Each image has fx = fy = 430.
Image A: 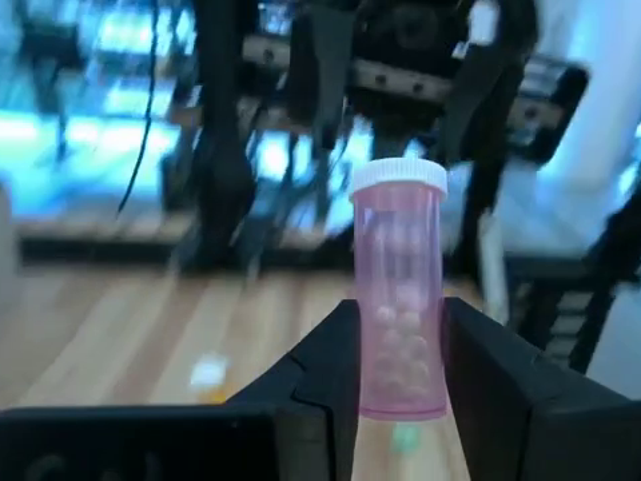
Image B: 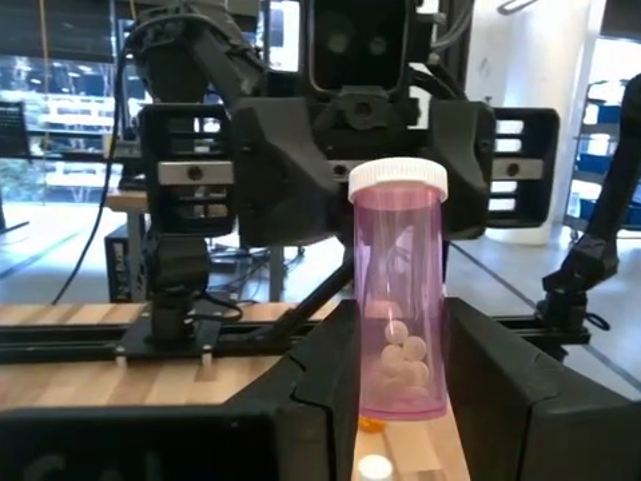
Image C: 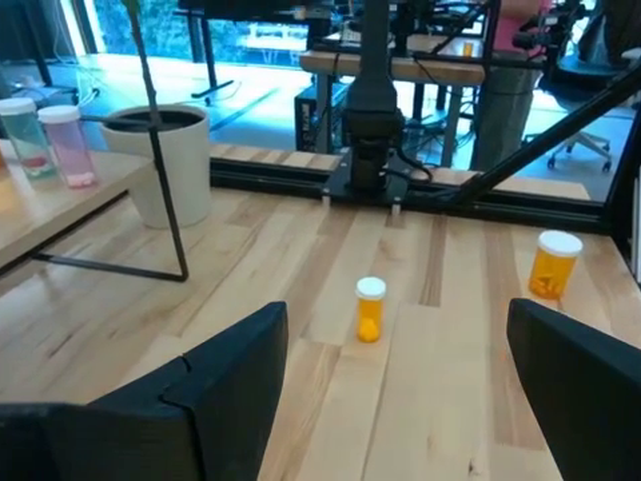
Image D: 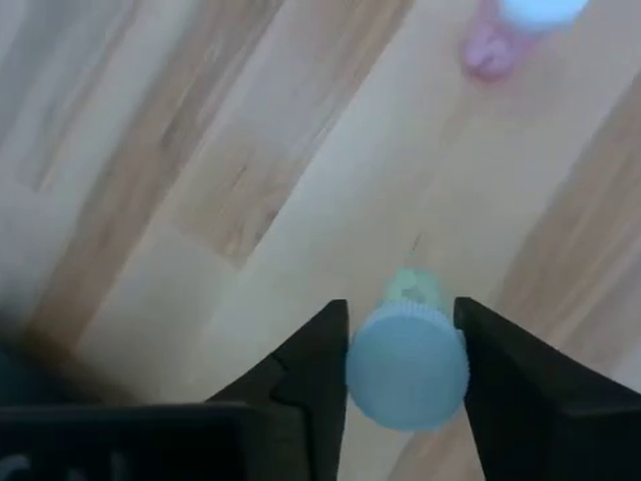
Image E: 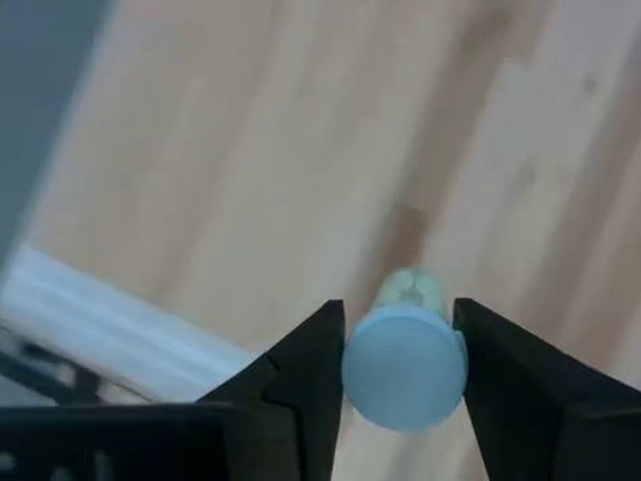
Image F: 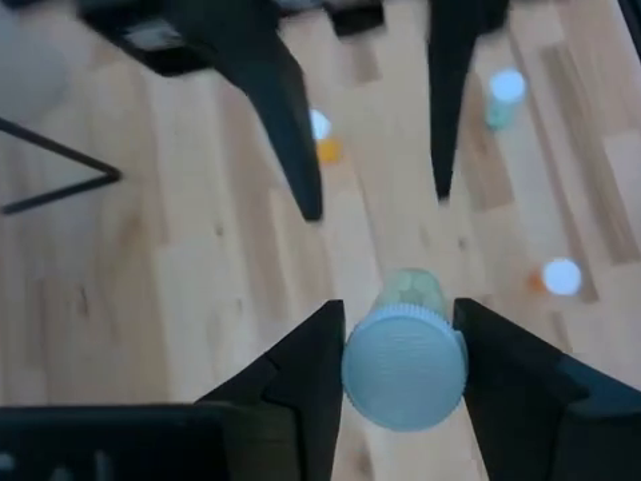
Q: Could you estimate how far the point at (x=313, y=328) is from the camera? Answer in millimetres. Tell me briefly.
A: 88mm from the camera.
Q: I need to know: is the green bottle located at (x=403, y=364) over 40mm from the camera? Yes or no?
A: Yes.
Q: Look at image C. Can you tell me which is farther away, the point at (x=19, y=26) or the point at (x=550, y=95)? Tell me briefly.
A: The point at (x=19, y=26), I'd say.
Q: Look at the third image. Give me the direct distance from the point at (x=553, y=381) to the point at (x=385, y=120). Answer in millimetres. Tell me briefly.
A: Close to 547mm.
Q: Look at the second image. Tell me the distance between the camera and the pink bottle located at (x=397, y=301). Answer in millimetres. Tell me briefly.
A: Somewhere near 103mm.
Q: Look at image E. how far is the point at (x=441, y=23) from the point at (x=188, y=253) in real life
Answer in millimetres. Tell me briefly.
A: I'd say 290mm.
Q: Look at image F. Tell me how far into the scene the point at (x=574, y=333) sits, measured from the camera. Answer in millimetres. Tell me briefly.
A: I'd say 345mm.
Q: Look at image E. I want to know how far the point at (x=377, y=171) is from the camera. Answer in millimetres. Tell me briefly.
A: Maybe 372mm.
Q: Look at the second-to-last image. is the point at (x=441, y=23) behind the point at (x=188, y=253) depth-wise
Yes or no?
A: Yes.
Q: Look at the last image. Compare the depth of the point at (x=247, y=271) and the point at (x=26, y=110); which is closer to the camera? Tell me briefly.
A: The point at (x=247, y=271), by the look of it.
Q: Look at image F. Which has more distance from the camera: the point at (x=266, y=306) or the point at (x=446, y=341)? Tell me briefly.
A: The more distant is the point at (x=266, y=306).
